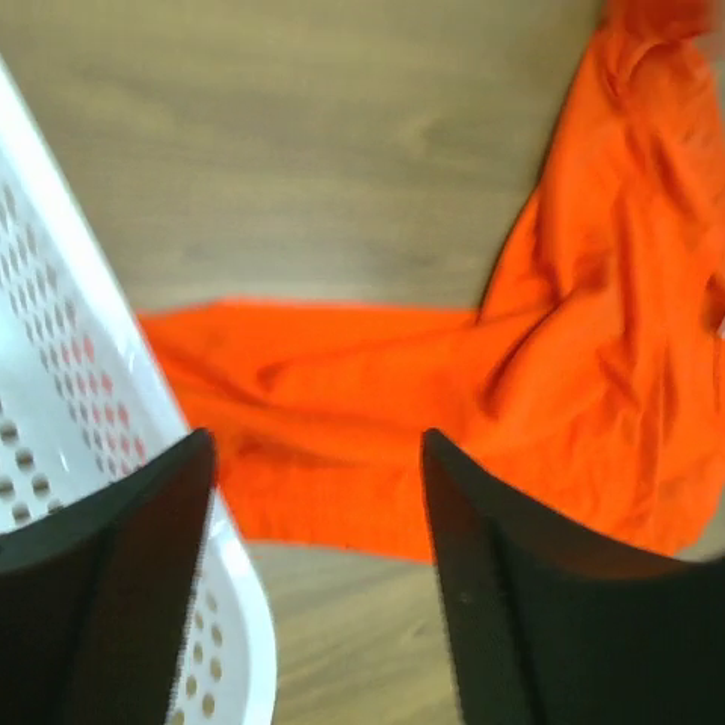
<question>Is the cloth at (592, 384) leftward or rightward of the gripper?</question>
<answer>right</answer>
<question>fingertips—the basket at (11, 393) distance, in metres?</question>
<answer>0.155 m</answer>
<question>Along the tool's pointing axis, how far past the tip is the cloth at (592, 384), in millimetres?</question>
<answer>181 mm</answer>
